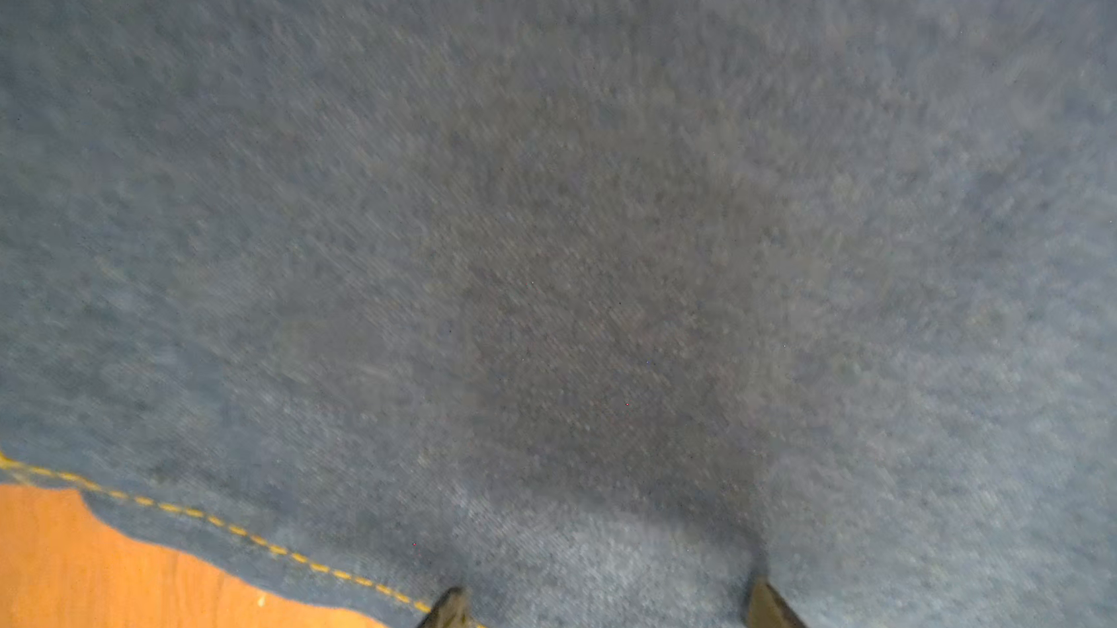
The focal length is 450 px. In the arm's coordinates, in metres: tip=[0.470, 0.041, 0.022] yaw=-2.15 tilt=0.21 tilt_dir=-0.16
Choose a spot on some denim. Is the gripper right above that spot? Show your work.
Denim: at (605, 215)
Going straight down, the gripper lands at: (609, 584)
Offset right in the image ≈ 0.000 m
Offset up in the image ≈ 0.074 m
Image right, in the arm's axes = (cos(yaw), sin(yaw)) = (cos(-2.15), sin(-2.15)) = (-0.547, -0.837)
Image up, in the arm's axes = (-sin(yaw), cos(yaw)) = (0.837, -0.547)
Move = offset right × image right + offset up × image up = 0.000 × (-0.547, -0.837) + 0.074 × (0.837, -0.547) = (0.062, -0.040) m
Goal = tip + move = (0.470, 0.041) + (0.062, -0.040) = (0.532, 0.001) m
Distance to move = √(0.062² + (-0.040)²) = 0.074 m
Lined up (within 0.02 m)? 0.074 ≥ 0.02, so no
